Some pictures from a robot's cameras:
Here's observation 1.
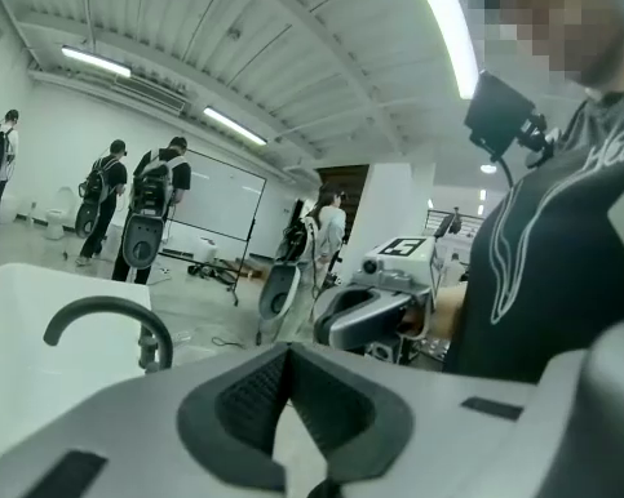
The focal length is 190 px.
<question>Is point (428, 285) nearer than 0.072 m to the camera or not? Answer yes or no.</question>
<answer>No.</answer>
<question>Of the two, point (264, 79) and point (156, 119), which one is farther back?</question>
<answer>point (156, 119)</answer>
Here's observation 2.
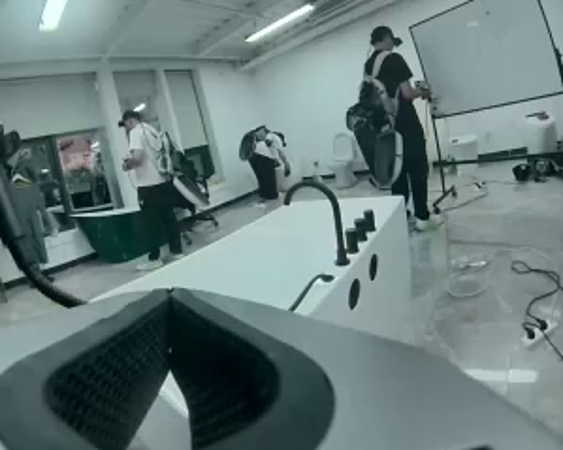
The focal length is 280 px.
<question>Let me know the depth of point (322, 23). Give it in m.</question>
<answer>3.78</answer>
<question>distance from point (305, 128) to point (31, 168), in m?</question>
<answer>4.44</answer>
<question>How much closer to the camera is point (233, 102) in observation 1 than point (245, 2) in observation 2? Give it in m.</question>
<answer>0.79</answer>
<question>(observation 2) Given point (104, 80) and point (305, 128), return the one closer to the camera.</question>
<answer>point (104, 80)</answer>
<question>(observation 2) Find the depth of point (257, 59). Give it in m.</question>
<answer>4.57</answer>
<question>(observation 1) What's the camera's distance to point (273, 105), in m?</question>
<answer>2.42</answer>
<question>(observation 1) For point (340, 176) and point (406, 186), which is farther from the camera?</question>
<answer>point (340, 176)</answer>
